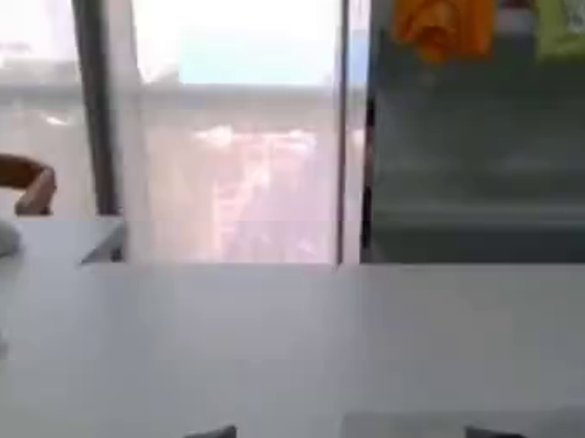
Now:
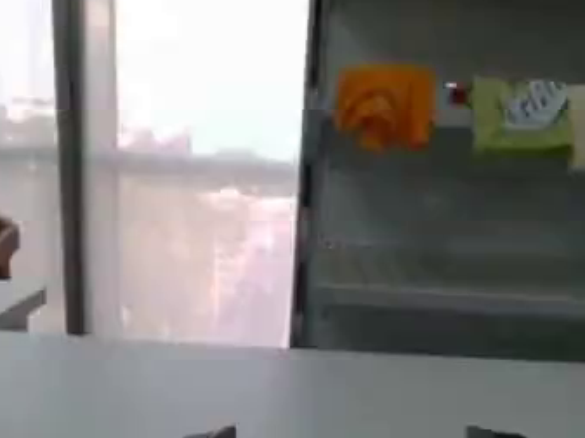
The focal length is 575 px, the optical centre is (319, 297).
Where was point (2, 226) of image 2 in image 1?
[38, 169]
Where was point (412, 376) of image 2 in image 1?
[536, 284]
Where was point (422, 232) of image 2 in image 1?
[467, 152]
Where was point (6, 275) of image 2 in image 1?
[47, 219]
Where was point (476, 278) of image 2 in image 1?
[531, 196]
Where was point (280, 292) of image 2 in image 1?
[318, 223]
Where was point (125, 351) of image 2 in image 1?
[244, 275]
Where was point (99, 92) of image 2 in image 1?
[120, 22]
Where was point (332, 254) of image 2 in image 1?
[379, 179]
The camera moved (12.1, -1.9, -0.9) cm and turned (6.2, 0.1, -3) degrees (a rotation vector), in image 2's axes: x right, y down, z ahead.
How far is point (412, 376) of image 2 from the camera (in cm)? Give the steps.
Match in image 1: (536, 284)
Lens distortion: small
With the camera's turn undone = (536, 284) rotated by (-6.2, -0.1, 3) degrees = (535, 358)
Parallax in x = 535 - 412 = 123 px
Pixels from centre = 535 - 319 = 216 px
Depth = (focal length * move right - pixels from centre * move ahead) / parallax = (575 * 12.1 - 216 * (-0.9)) / 123 = (6957.5 - (-194.4)) / 123 = 7151.9 / 123 = 58.1 cm
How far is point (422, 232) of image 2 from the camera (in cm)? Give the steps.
Match in image 1: (467, 152)
Lens distortion: small
With the camera's turn undone = (467, 152) rotated by (-6.2, -0.1, 3) degrees = (469, 224)
Parallax in x = 469 - 422 = 47 px
Pixels from centre = 469 - 319 = 150 px
Depth = (focal length * move right - pixels from centre * move ahead) / parallax = (575 * 12.1 - 150 * (-0.9)) / 47 = (6957.5 - (-135)) / 47 = 7092.5 / 47 = 150.9 cm
